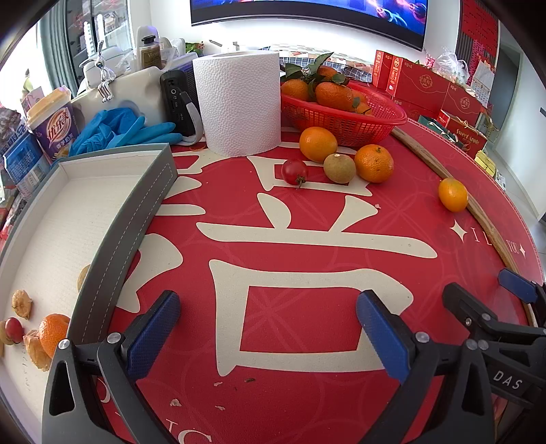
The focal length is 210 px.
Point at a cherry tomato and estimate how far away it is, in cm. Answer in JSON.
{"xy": [294, 171], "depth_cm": 16.1}
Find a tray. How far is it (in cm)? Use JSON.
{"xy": [91, 211], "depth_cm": 15.4}
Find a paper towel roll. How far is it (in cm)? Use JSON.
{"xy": [238, 85], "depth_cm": 14.2}
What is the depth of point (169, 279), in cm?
12.3
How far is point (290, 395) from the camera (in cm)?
8.5
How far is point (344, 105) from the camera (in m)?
0.179
